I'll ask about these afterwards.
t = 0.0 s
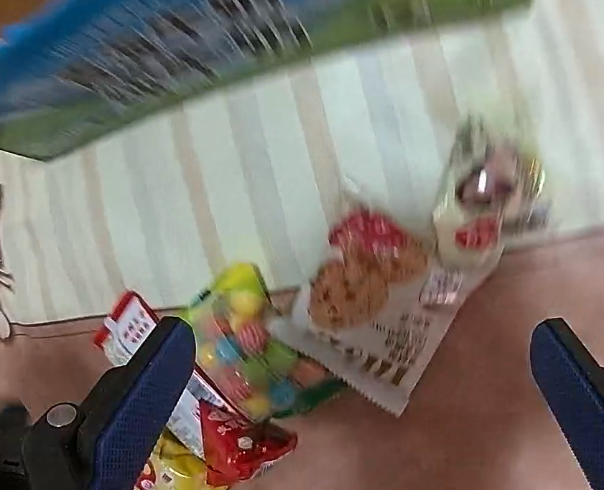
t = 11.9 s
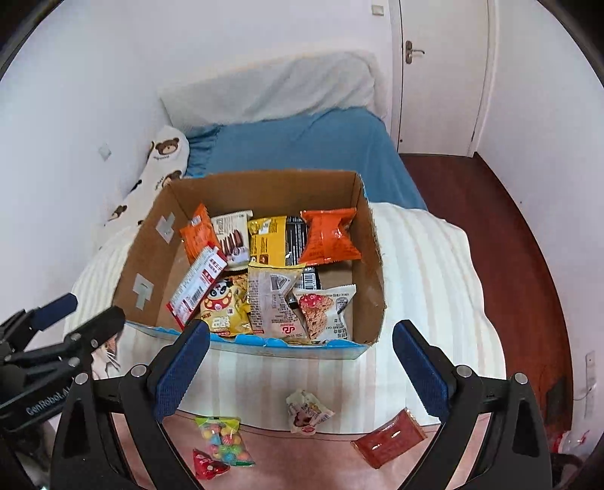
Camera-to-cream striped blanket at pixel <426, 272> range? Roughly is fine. Approx. 376 mm.
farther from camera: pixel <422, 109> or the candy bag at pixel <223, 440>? Pixel <422, 109>.
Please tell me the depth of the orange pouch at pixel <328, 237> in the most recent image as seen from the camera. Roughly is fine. Approx. 346 mm.
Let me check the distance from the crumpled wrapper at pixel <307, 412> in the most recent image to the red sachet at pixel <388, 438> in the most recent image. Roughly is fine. Approx. 133 mm.
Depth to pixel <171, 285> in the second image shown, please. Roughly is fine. Approx. 390 mm.
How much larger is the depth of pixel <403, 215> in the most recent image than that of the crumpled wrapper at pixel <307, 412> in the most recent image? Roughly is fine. Approx. 190 mm.
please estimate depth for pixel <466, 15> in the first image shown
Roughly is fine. Approx. 192 mm.
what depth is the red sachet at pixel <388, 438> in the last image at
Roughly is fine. Approx. 242 mm.
